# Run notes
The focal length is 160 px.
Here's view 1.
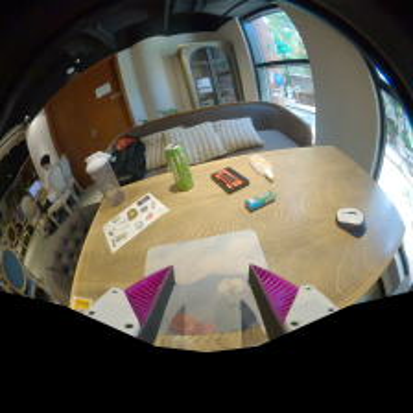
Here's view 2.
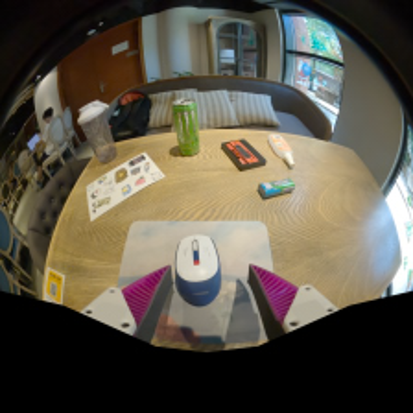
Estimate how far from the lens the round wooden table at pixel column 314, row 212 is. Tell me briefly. 0.295 m from the camera.
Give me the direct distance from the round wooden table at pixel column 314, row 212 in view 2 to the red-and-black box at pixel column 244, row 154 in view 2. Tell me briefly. Estimated: 0.229 m.
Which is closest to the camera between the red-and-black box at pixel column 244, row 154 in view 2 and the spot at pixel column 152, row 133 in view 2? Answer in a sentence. The red-and-black box at pixel column 244, row 154 in view 2 is in front.
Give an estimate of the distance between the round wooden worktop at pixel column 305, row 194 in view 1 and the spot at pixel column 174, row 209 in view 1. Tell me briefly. roughly 0.390 m
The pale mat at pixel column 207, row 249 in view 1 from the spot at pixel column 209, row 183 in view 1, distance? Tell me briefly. ~0.256 m
